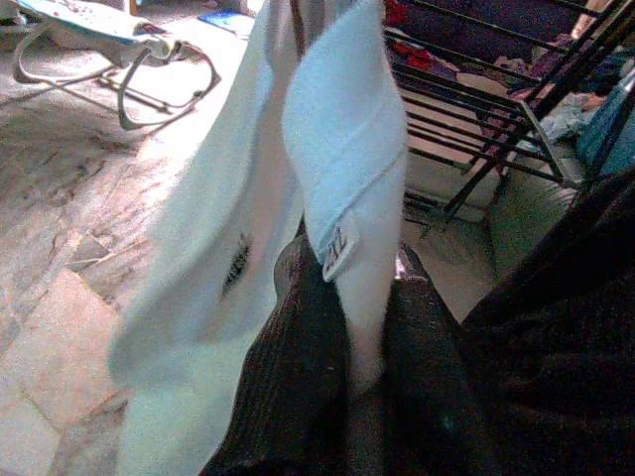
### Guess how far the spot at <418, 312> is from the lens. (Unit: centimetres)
around 6.1 centimetres

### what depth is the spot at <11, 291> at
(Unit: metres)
around 0.846 metres

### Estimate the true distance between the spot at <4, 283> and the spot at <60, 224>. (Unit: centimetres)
around 19.6 centimetres

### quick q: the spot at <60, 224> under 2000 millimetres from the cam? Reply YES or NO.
YES

